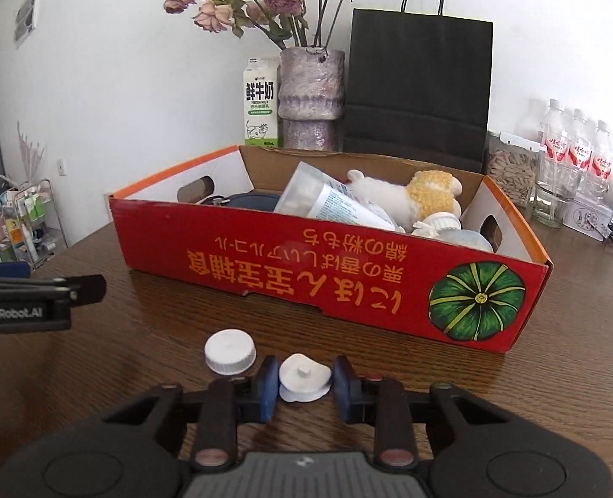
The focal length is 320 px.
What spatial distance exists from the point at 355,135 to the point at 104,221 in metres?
1.158

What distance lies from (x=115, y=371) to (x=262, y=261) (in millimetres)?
122

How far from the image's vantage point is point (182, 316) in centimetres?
21.3

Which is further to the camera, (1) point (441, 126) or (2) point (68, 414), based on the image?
(1) point (441, 126)

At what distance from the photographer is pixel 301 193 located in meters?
0.201

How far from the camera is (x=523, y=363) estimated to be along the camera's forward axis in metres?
0.170

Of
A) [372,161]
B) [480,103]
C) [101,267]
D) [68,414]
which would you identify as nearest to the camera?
[68,414]

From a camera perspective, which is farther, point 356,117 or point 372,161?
point 356,117

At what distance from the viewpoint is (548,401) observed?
13.9cm

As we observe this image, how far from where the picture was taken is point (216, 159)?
0.381 m

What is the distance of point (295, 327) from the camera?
20.3cm

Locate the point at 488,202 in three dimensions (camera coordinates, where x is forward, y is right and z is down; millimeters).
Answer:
(293, 191, -55)

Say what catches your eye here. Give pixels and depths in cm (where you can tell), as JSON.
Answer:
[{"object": "glass", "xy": [556, 204]}, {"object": "plush sheep", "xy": [416, 191], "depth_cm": 28.8}, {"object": "dark blue pouch", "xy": [254, 200], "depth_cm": 30.2}, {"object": "red cardboard box", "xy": [305, 276], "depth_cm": 20.1}, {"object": "jar", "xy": [512, 170], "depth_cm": 47.0}, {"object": "white tube", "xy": [339, 204], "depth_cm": 19.9}]

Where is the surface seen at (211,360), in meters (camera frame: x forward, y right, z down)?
(0.164, -0.054, 0.062)

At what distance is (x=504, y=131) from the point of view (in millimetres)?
534

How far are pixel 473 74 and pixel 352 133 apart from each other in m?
0.253

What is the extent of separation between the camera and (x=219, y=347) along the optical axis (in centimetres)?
17.0

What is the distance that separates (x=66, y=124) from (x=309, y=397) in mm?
1545
